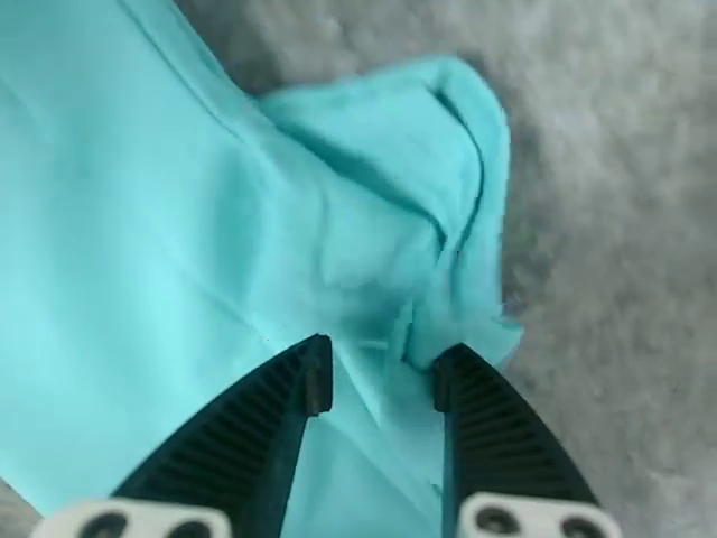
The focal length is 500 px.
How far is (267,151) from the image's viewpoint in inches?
4.60

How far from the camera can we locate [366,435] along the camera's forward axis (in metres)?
0.154

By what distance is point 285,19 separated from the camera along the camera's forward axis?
4.37 inches

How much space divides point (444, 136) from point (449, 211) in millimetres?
18

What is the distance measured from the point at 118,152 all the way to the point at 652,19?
4.92 inches

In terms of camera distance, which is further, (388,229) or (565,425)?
(565,425)

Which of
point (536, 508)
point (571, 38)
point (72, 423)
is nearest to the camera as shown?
point (536, 508)

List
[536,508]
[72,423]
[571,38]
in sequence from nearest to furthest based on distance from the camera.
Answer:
1. [536,508]
2. [571,38]
3. [72,423]

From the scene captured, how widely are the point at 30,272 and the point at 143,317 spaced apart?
1.26 inches

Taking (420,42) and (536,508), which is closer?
(536,508)

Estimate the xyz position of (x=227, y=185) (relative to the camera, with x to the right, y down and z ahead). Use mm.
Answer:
(-35, -21, 124)

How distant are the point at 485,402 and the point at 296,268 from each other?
0.058m

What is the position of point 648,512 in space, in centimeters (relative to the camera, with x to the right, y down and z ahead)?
(9.7, 8.5, 17.7)

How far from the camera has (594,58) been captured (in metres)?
0.111

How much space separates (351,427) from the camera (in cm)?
15.3

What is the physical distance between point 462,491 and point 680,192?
9.3cm

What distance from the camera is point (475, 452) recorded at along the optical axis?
9.0 centimetres

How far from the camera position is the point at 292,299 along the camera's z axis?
13.6 cm

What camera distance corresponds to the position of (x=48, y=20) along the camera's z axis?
0.361ft

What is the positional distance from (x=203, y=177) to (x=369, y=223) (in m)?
0.042

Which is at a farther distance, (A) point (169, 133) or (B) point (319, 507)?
(B) point (319, 507)

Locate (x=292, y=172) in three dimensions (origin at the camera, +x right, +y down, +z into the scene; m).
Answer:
(-0.018, -0.023, 0.119)

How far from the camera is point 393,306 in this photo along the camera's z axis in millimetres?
134
